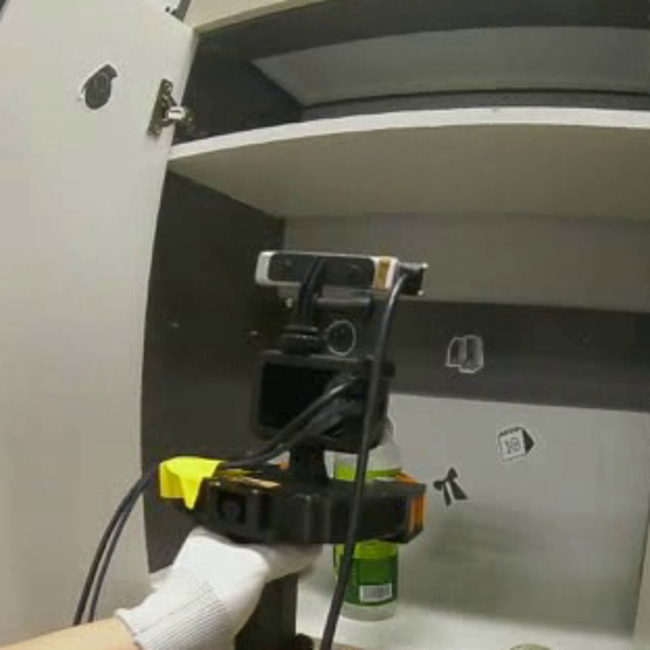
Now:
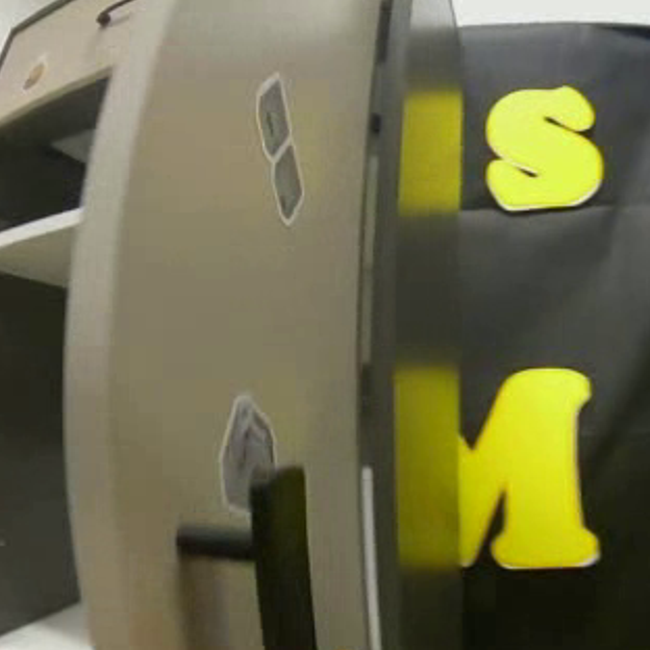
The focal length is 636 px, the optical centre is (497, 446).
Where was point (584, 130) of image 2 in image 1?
out of view
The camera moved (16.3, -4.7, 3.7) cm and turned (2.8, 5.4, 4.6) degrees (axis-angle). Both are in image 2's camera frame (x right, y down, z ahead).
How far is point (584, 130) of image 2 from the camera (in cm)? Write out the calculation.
Match in image 1: out of view, so can't triangulate
Depth by eye ≈ 84.9 cm
